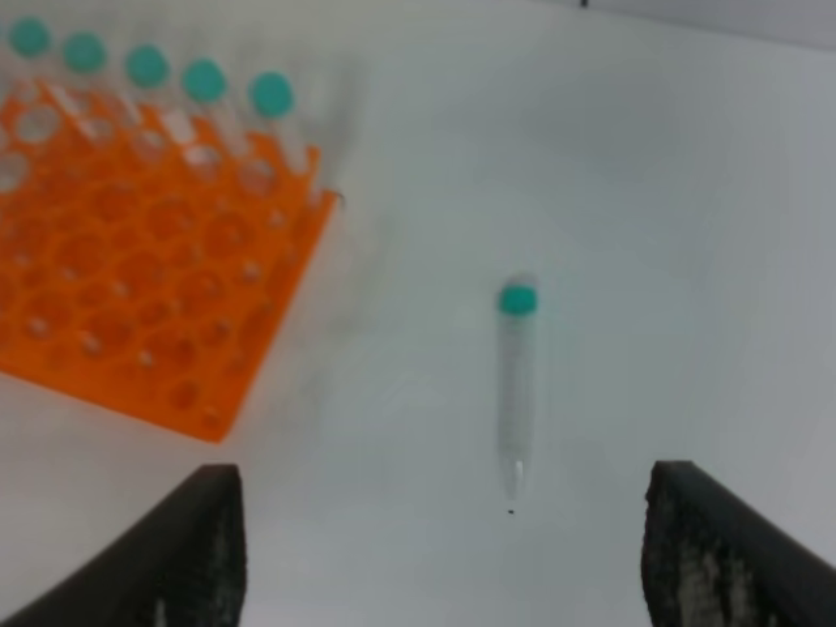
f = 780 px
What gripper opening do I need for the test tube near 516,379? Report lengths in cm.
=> It measures about 1.9 cm.
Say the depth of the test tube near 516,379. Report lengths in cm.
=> It's 43.6 cm away.
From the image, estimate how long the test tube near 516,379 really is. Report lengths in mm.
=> Somewhere around 127 mm.
